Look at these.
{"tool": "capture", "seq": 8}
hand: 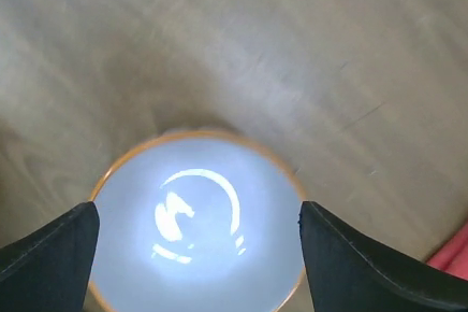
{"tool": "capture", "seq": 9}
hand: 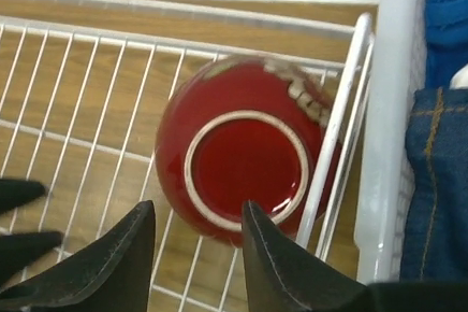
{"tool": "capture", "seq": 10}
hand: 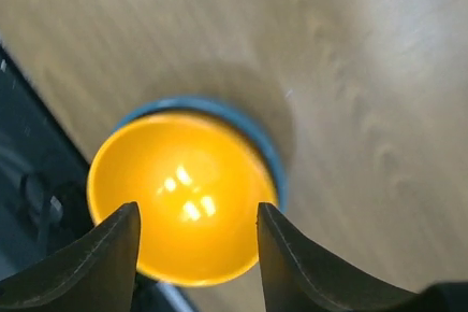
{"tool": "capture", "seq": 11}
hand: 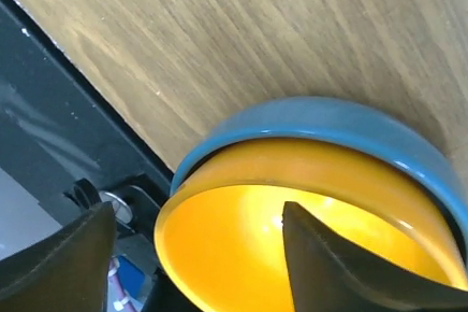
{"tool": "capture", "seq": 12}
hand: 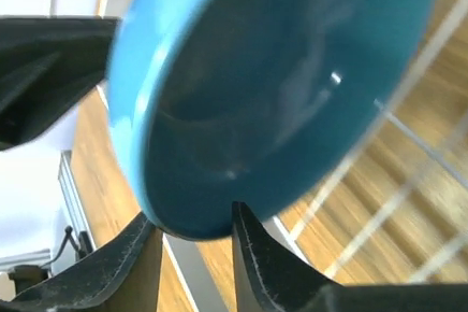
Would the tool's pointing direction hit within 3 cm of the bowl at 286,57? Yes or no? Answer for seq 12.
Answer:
no
